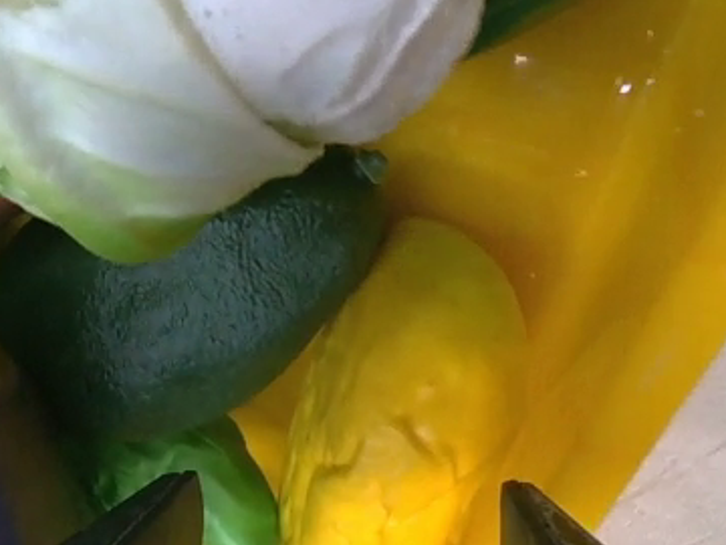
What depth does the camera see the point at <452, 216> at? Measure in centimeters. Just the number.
18.5
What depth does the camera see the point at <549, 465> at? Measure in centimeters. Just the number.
14.7
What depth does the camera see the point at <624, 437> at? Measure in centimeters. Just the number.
12.8
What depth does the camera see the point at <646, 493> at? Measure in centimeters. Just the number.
22.5
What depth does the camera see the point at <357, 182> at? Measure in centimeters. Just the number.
15.3
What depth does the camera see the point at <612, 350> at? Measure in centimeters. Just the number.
13.4
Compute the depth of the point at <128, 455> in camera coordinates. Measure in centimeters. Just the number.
19.6
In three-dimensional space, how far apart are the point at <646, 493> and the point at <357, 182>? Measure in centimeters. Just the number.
12.9
